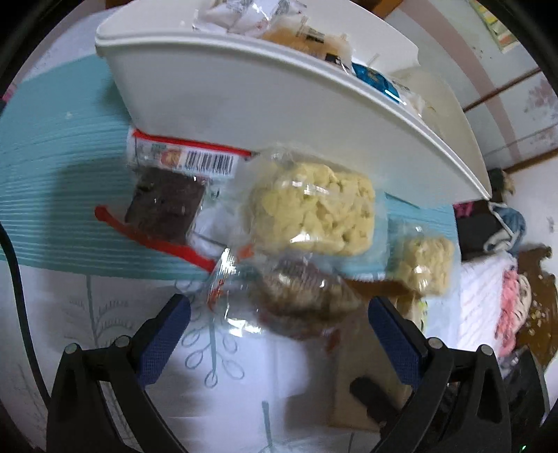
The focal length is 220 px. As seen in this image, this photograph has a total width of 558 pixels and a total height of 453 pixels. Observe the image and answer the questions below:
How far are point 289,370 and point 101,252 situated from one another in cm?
14.3

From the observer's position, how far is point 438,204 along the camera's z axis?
0.173 meters

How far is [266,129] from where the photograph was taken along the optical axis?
0.354 feet

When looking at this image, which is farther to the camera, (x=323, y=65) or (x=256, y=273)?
(x=256, y=273)

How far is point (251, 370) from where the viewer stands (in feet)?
0.382

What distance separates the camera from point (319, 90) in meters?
0.074

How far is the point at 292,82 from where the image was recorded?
0.071m

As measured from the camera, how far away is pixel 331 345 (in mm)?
138

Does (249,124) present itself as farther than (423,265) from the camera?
No

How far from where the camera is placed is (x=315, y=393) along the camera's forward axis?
0.418 feet

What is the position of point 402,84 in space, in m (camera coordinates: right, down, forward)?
(0.194, -0.235, 0.226)

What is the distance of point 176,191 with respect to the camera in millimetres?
109

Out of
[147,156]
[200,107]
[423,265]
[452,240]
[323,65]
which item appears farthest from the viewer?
[452,240]

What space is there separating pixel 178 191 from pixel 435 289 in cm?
21.7

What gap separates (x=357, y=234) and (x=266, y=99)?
0.307 ft

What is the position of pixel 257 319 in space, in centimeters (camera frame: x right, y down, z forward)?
(-1.2, 5.1, 12.4)

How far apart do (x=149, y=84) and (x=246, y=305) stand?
0.433 ft

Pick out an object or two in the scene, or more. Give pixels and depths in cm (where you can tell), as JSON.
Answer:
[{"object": "clear-wrapped reddish-brown snack", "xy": [300, 289]}, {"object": "dark brown bar", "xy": [164, 206], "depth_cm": 10.5}]
